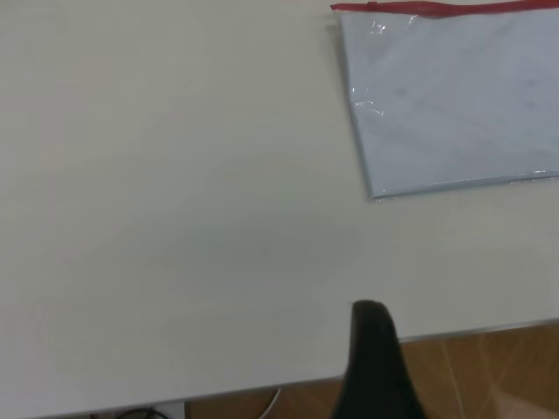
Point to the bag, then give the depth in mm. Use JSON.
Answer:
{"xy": [454, 105], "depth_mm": 560}

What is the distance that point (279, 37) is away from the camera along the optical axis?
0.606 metres

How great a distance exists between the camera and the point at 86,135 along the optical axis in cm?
54.5

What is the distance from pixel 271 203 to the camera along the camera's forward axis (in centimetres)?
51.3

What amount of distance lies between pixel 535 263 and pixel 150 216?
1.171ft

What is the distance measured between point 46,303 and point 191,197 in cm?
15.6

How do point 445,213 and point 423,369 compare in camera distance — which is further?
point 423,369

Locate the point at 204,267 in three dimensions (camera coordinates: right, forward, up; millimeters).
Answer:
(-73, 483, -47)

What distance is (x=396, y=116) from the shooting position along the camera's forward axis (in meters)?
0.555

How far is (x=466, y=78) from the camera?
0.575 meters

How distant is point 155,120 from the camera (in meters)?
0.554

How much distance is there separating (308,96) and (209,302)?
0.245 meters

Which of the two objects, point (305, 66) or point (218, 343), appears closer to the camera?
point (218, 343)

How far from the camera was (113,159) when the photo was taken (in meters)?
0.533

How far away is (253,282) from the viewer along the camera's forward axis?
1.566 ft

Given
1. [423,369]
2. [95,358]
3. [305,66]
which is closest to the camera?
[95,358]

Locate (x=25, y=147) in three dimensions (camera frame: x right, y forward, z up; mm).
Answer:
(-258, 537, 68)

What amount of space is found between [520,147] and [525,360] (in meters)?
0.803
